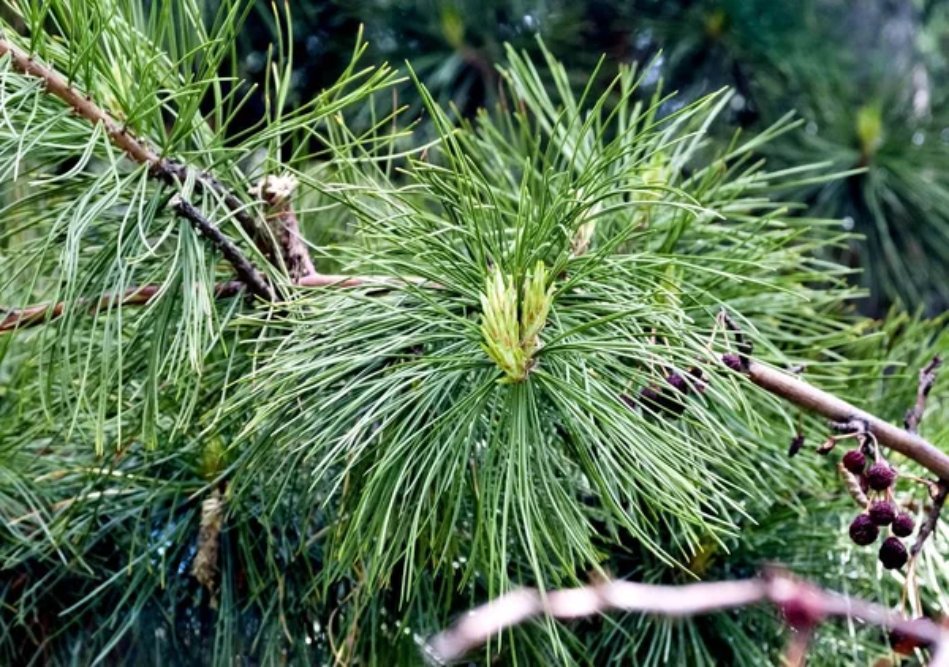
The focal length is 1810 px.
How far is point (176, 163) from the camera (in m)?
0.761
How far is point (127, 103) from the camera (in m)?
0.747
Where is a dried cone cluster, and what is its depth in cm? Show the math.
Position in the image: (878, 509)
Endpoints: (861, 448), (897, 568)
Apparent span = sqrt((897 - 861)**2 + (568 - 448)**2) = 125 px
True span ~ 4.9 cm
Distance from the camera = focal length * true span / apparent span = 1810 * 4.9 / 125 = 71.0 cm
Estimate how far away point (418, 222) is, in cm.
74.8
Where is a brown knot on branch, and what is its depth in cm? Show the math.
Position in the image: (285, 225)
Endpoints: (269, 176), (302, 277)
Apparent span = sqrt((302 - 269)**2 + (277 - 176)**2) = 106 px
True span ~ 4.6 cm
Distance from the camera = focal length * true span / apparent span = 1810 * 4.6 / 106 = 78.5 cm
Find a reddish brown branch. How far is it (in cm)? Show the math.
Position in the image: (922, 394)
Endpoints: (910, 432), (937, 354)
Apparent span = sqrt((937 - 910)**2 + (432 - 354)**2) = 83 px
True span ~ 3.5 cm
Distance from the camera = focal length * true span / apparent span = 1810 * 3.5 / 83 = 76.3 cm
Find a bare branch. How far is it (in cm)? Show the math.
Position in the image: (225, 248)
Endpoints: (176, 196), (272, 299)
Apparent span = sqrt((272 - 176)**2 + (299 - 196)**2) = 141 px
True span ~ 5.8 cm
Distance from the camera = focal length * true span / apparent span = 1810 * 5.8 / 141 = 74.5 cm
